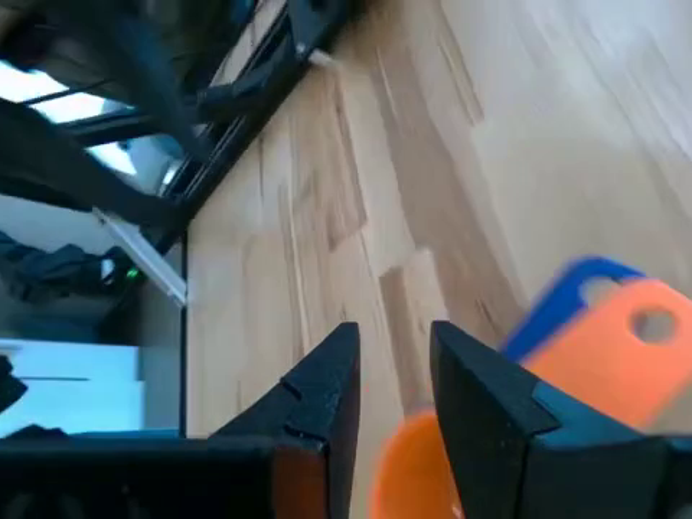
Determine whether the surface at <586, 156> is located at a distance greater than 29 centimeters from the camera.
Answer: no
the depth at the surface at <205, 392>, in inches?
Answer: 18.5 inches
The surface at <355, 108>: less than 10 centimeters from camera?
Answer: no
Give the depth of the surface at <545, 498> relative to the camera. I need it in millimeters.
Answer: 55 millimeters
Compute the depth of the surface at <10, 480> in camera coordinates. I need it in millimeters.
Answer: 35 millimeters
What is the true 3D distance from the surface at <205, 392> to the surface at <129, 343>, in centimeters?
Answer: 324.4 centimeters
